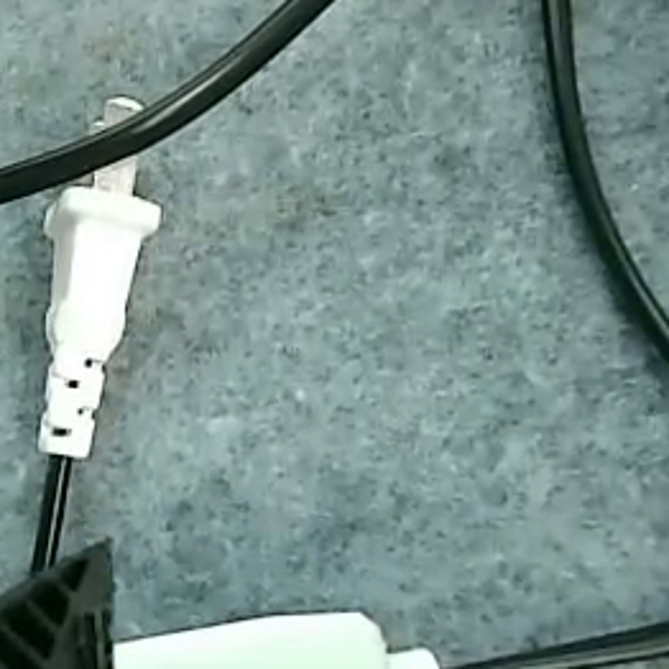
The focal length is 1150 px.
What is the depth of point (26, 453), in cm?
17.9
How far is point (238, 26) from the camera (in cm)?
18.9
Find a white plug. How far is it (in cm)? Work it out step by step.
Pixel: (100, 223)
Edge pixels: (40, 421), (119, 165)
Span in the image = √((119 - 40)² + (421 - 165)²) = 268 px
True span ≈ 3.9 cm
Depth = focal length × true span / span in the image = 1150 × 3.9 / 268 = 16.7 cm
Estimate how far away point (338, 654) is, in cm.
14.2
